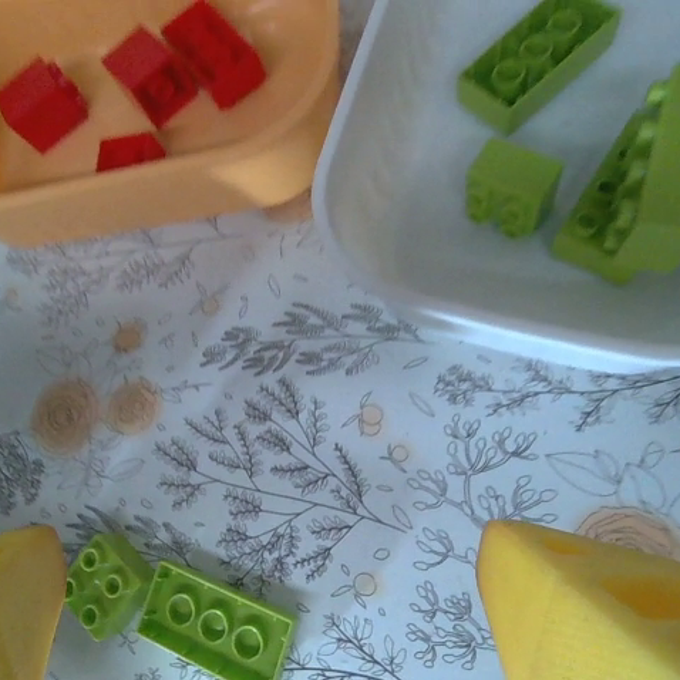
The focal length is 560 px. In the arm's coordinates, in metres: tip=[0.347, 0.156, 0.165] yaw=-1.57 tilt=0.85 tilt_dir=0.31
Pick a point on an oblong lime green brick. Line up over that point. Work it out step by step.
Oblong lime green brick: pixel (562, 36)
Spot straight below the gripper: (388, 548)
Gap right in the picture ~ 0.100 m
Gap up in the picture ~ 0.208 m
Picture right, in the arm's axes = (cos(yaw), sin(yaw)) = (cos(-1.57), sin(-1.57)) = (0.001, -1.000)
Picture up, in the arm's axes = (-sin(yaw), cos(yaw)) = (1.000, 0.001)
Move = gap right * picture right + gap up * picture up = 0.100 * (0.001, -1.000) + 0.208 * (1.000, 0.001) = (0.208, -0.100) m
Target = tip + move = (0.347, 0.156) + (0.208, -0.100) = (0.555, 0.056) m
Length of the move = sqrt(0.208**2 + (-0.100)**2) = 0.231 m
Lined up before the move (within 0.02 m)? 0.231 >= 0.02, so no
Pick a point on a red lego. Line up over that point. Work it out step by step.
Red lego: pixel (40, 103)
Spot straight below the gripper: (388, 548)
Gap right in the picture ~ -0.173 m
Gap up in the picture ~ 0.249 m
Picture right, in the arm's axes = (cos(yaw), sin(yaw)) = (cos(-1.57), sin(-1.57)) = (0.001, -1.000)
Picture up, in the arm's axes = (-sin(yaw), cos(yaw)) = (1.000, 0.001)
Move = gap right * picture right + gap up * picture up = -0.173 * (0.001, -1.000) + 0.249 * (1.000, 0.001) = (0.249, 0.173) m
Target = tip + move = (0.347, 0.156) + (0.249, 0.173) = (0.596, 0.329) m
Length of the move = sqrt(0.249**2 + 0.173**2) = 0.303 m
Lined up before the move (within 0.02 m)? 0.303 >= 0.02, so no
